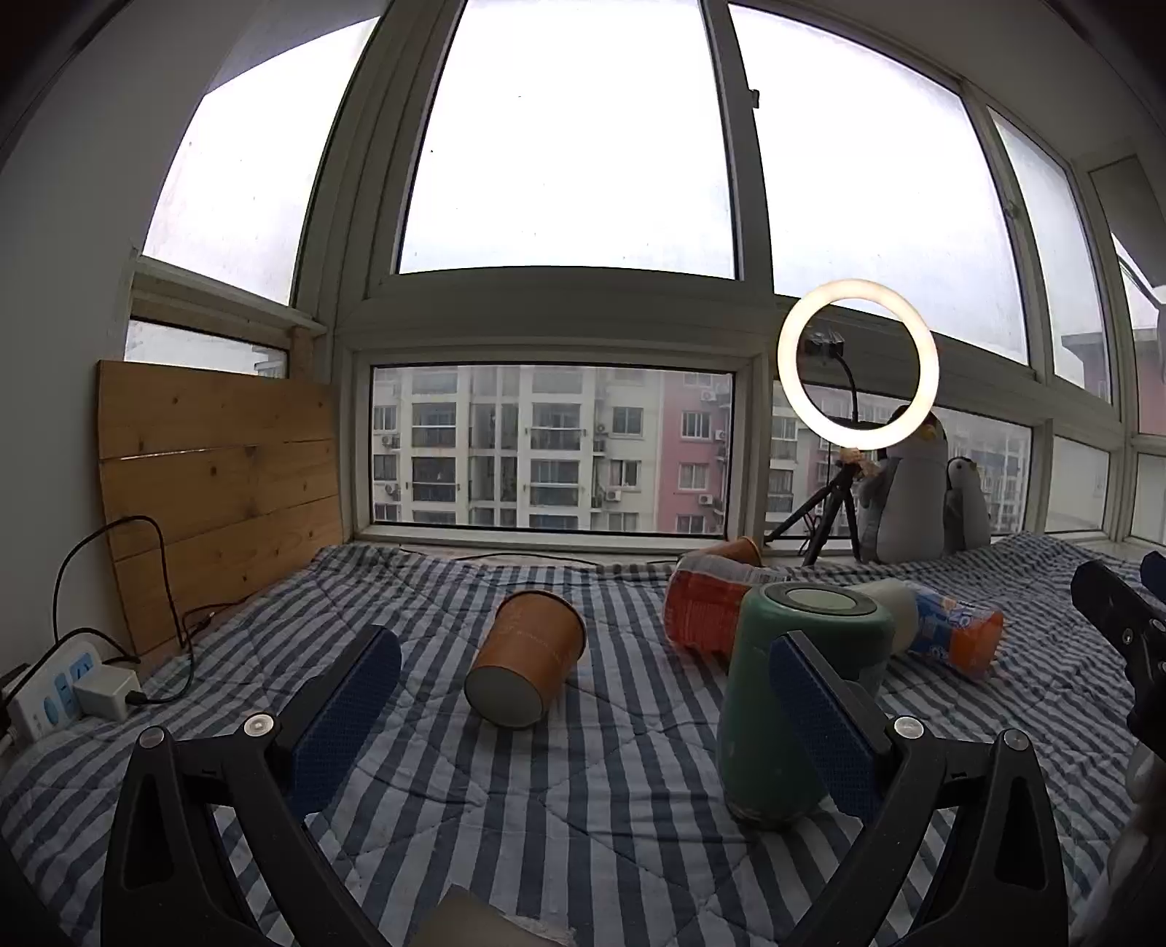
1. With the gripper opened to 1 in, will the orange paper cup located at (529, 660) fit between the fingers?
Nope.
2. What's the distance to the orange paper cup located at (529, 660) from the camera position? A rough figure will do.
10 in.
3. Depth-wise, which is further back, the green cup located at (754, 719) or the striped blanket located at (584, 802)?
The striped blanket.
